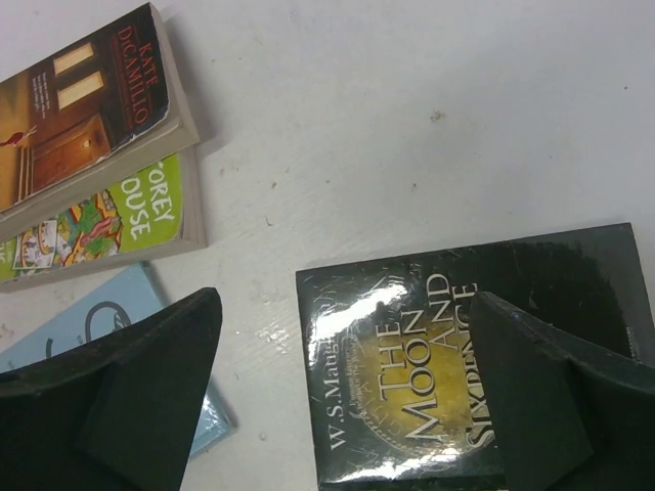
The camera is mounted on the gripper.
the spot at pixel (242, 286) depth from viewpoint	34.1 cm
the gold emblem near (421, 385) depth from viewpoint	27.9 cm
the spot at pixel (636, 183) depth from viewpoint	27.5 cm
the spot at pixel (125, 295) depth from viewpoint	35.2 cm
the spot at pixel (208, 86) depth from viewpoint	37.0 cm
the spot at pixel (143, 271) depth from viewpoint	35.4 cm
